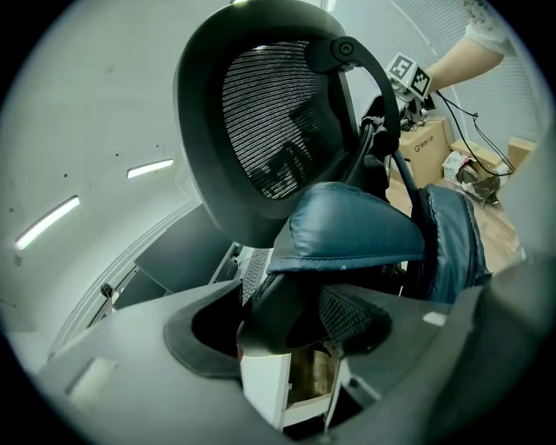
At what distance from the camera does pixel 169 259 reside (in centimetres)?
43.5

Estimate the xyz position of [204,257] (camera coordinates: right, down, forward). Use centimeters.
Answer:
(-35.3, 18.1, 56.0)

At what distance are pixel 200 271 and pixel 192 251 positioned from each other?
0.330 ft

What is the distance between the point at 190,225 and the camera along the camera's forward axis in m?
0.60

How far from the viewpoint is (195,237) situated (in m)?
0.58

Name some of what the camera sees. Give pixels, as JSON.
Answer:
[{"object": "blue cushion", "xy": [347, 235]}, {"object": "backrest", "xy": [261, 114]}]

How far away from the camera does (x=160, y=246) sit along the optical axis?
1.417ft

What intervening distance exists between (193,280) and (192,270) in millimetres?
43

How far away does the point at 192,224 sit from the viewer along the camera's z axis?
60.5 cm

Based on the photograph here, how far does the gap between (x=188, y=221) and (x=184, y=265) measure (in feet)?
0.77

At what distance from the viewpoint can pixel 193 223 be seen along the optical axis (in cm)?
61.1

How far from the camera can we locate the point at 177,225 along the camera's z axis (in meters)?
0.55

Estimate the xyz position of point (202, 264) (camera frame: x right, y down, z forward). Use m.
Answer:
(-0.350, 0.208, 0.535)

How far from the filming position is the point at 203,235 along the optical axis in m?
0.62
